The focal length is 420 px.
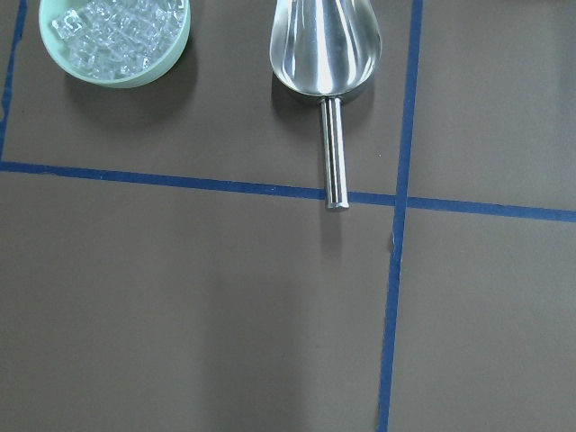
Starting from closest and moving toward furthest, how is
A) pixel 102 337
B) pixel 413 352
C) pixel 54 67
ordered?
pixel 413 352 → pixel 102 337 → pixel 54 67

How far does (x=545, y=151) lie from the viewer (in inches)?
14.66

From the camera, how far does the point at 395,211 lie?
1.243ft

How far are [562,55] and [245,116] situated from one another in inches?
11.68

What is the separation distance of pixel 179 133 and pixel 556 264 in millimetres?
363

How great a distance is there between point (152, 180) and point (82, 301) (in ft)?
0.437

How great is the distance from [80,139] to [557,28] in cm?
46.4

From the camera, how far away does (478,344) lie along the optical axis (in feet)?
1.191

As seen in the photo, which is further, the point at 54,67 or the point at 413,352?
the point at 54,67

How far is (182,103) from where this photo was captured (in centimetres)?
40.4

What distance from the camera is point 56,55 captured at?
0.364 m

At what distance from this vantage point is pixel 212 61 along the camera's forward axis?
1.330 ft

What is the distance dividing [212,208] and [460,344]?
0.254 m

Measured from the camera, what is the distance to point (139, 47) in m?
0.375

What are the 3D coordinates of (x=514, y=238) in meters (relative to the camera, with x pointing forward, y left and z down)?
(0.368, -0.199, 0.021)

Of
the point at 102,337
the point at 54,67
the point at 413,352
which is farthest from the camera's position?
the point at 54,67

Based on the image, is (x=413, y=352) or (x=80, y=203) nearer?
(x=413, y=352)

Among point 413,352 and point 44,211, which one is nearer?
point 413,352

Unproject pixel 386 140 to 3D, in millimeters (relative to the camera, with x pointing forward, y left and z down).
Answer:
(385, -90, -68)

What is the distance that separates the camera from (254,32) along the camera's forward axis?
405 millimetres

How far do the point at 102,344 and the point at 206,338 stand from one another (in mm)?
100

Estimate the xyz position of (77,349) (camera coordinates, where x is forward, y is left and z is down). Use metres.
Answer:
(0.392, 0.199, 0.127)

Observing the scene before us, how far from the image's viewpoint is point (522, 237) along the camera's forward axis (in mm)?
368
